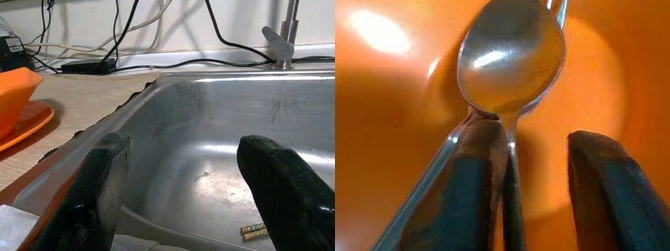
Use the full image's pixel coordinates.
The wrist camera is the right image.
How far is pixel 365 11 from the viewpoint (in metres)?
0.155

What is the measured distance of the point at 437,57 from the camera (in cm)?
16.2

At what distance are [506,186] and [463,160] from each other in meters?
0.032

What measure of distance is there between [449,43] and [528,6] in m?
0.038

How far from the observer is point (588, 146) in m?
0.086

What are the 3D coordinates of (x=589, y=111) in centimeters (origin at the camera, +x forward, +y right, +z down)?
(14.0, 3.4, -0.5)

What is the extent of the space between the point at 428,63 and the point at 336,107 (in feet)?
0.141

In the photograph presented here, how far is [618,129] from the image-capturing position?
0.139 meters

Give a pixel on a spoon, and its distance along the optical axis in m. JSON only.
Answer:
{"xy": [508, 57], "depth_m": 0.141}

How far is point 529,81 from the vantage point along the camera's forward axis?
0.444 feet

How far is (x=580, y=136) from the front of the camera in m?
0.093

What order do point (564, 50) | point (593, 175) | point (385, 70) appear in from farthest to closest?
point (385, 70)
point (564, 50)
point (593, 175)

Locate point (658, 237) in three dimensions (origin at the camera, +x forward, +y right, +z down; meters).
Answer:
(0.061, 0.026, 0.019)

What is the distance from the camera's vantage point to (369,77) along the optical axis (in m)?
0.158

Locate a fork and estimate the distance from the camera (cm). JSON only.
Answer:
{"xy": [561, 11], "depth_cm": 14.2}

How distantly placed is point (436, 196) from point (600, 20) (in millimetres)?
107

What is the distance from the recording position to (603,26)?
0.143 metres

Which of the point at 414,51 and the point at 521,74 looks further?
the point at 414,51

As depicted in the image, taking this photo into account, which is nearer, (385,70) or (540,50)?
(540,50)
